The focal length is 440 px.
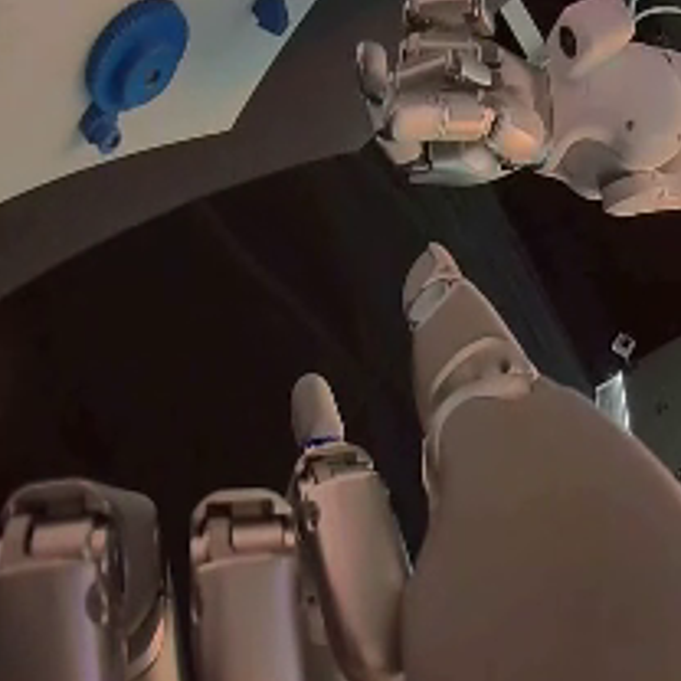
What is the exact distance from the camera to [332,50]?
1.390 feet

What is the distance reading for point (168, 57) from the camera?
0.235 m

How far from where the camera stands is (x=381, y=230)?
133.5 centimetres

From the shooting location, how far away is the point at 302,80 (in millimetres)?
436

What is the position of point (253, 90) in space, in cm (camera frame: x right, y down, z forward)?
(-8.0, -17.6, 37.7)

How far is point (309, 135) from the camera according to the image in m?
0.592

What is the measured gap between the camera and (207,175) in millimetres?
460

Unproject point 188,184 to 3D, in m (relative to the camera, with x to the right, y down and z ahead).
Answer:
(-0.155, -0.128, 0.441)

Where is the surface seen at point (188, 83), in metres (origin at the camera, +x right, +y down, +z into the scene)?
(-0.112, -0.149, 0.302)

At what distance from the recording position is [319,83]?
47.1 centimetres

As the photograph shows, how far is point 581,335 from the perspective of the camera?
2.594 metres

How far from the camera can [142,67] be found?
0.735 feet
